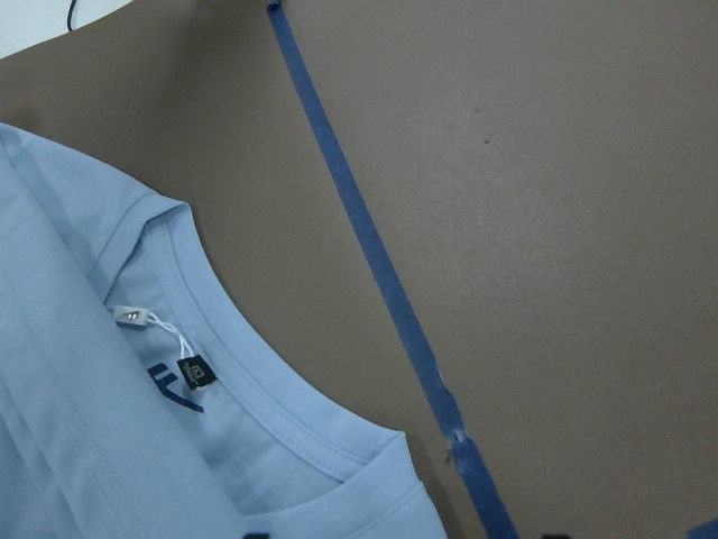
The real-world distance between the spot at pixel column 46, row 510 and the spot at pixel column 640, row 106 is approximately 0.33 m.
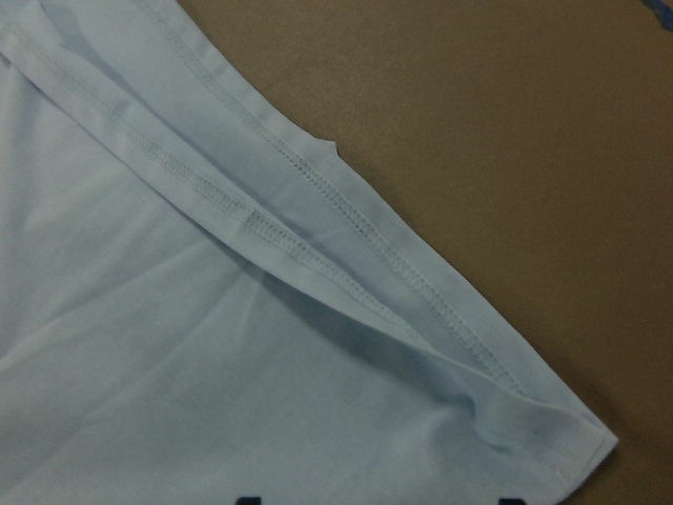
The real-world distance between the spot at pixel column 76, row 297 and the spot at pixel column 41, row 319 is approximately 0.02 m.
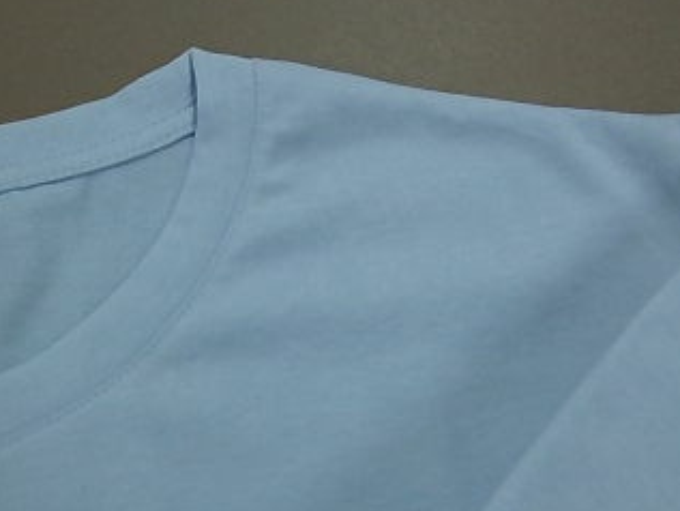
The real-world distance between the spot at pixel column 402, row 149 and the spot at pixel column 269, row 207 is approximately 0.04 m.
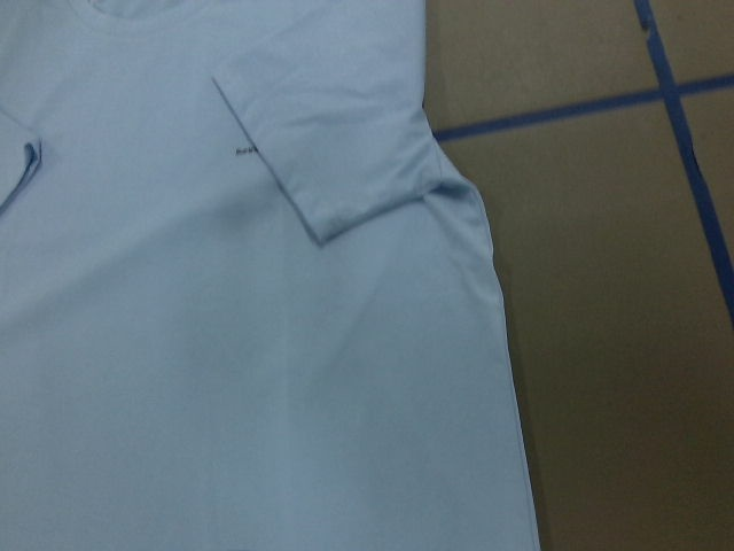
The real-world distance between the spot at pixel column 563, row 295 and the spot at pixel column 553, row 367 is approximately 0.05 m.
